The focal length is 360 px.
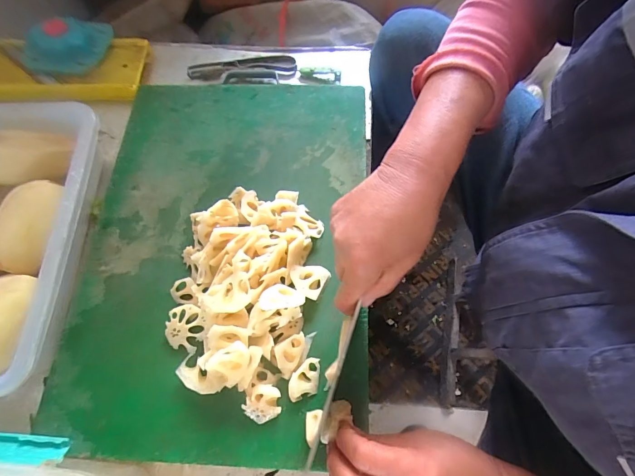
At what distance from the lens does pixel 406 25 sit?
0.457m

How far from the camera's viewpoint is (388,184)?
0.287 metres

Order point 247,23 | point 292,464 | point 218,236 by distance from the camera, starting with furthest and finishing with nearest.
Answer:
1. point 247,23
2. point 218,236
3. point 292,464

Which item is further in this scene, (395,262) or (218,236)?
(218,236)

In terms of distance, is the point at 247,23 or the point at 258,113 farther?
the point at 247,23

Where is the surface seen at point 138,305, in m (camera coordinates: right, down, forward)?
(-0.194, 0.074, 0.392)

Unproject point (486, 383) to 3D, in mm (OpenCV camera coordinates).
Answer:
(341, 294, 728)

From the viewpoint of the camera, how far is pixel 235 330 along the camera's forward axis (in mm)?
346

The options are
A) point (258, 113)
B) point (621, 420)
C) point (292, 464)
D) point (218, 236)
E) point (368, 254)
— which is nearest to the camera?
point (621, 420)

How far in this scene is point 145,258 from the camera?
16.25 inches

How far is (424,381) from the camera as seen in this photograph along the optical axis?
743 millimetres

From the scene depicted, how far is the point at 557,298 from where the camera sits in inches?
8.75

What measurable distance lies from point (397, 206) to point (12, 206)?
0.383 metres

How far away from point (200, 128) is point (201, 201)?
112mm

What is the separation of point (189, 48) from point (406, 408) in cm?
74.5

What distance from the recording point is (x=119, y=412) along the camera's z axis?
353 millimetres

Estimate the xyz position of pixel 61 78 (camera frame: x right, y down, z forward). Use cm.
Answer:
(-35.7, -22.2, 50.4)

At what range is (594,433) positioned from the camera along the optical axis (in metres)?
0.197

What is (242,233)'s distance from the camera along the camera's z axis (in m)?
0.385

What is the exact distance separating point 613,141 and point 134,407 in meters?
0.441

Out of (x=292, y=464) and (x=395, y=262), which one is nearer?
(x=395, y=262)

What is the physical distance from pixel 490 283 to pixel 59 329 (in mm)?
428

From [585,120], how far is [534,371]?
0.162 metres
